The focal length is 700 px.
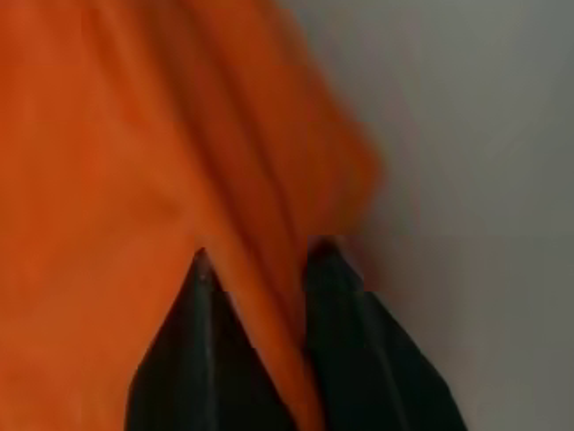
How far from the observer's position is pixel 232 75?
0.088 meters

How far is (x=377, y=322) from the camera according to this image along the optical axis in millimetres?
75

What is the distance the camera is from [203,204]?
75mm

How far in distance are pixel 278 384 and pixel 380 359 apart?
0.037 ft

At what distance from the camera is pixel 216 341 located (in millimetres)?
68

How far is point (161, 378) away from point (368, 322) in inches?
0.88

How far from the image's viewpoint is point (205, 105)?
0.083 m

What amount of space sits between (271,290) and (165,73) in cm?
3.1

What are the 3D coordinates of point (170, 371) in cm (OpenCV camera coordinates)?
(-1.1, 1.5, 6.7)

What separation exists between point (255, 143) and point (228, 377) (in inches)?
1.18

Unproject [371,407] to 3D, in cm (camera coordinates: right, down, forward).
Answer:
(0.8, 1.8, 6.7)

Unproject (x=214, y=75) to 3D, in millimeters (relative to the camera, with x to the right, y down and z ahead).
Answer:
(-9, -18, 86)

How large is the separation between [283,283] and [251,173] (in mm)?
13

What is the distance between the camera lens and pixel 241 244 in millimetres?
74

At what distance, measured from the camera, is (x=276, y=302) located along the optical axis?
0.237 ft

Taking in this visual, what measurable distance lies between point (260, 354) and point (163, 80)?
3.6 cm

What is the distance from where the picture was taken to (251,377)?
6.6 centimetres

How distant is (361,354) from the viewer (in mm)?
71
